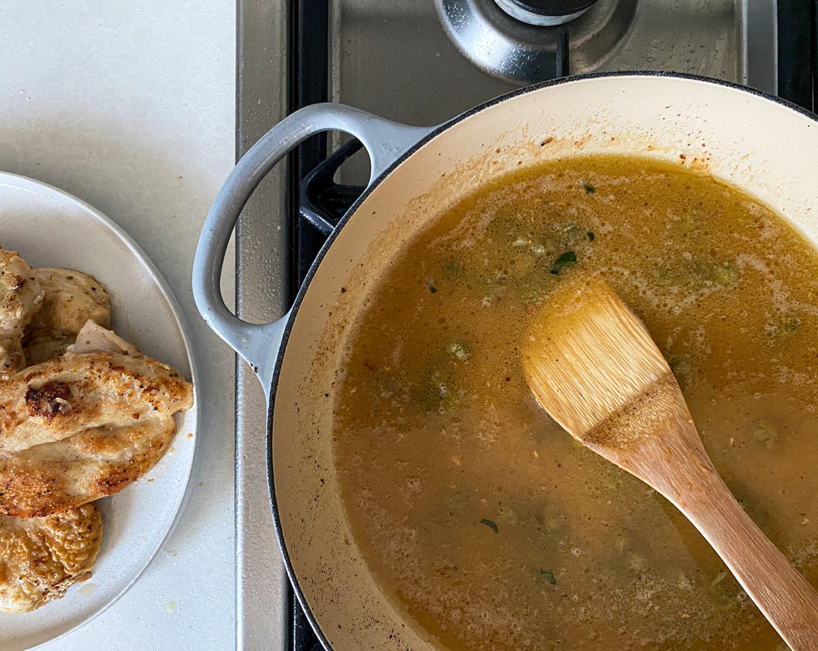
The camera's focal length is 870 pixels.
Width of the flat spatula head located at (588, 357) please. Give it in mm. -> 65 mm.
